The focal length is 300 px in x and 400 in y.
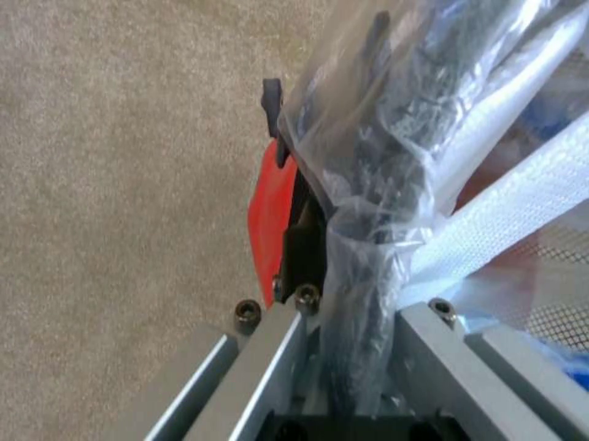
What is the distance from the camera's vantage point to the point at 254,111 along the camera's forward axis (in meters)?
0.49

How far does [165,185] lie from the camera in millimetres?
419

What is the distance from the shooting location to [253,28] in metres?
0.50

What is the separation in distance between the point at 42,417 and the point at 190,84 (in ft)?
1.20

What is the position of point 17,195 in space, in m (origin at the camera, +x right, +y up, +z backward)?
(-0.328, 0.023, -0.353)

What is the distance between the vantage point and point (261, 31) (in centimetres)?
50.5

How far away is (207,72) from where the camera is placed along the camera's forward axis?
46.4 cm

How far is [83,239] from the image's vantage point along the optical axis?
372mm

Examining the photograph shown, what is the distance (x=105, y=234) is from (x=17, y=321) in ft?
0.37

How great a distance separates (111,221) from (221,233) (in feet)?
0.47

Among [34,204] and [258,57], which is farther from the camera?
[258,57]

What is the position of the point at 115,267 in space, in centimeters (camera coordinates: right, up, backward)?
(-22.9, -4.5, -38.2)

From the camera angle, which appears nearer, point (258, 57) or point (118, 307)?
point (118, 307)

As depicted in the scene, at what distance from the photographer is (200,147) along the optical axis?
1.465 ft

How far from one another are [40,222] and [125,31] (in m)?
0.22

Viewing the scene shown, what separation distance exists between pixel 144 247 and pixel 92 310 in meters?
0.08

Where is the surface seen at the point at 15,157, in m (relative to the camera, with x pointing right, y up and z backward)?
(-0.334, 0.057, -0.358)

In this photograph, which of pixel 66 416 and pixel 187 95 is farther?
pixel 187 95

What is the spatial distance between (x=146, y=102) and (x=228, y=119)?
117mm

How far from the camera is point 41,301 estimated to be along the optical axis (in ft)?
1.14

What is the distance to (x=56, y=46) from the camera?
0.39 m
